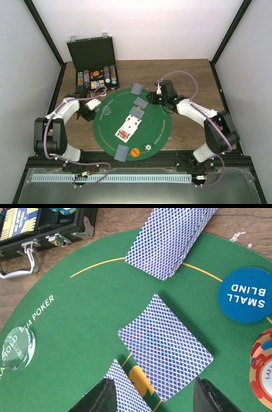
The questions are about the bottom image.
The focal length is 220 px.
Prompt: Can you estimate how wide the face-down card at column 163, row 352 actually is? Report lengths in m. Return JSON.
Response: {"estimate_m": 0.057}

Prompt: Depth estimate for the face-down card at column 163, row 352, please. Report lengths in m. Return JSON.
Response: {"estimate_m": 0.209}

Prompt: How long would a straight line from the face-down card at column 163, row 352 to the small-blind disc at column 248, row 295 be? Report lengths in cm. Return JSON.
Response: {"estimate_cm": 8.9}

